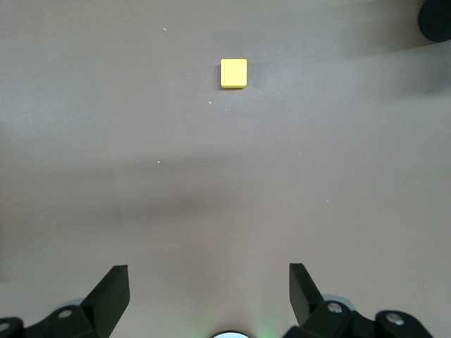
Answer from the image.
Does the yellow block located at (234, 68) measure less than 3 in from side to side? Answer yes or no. Yes
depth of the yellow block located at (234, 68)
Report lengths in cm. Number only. 52.2
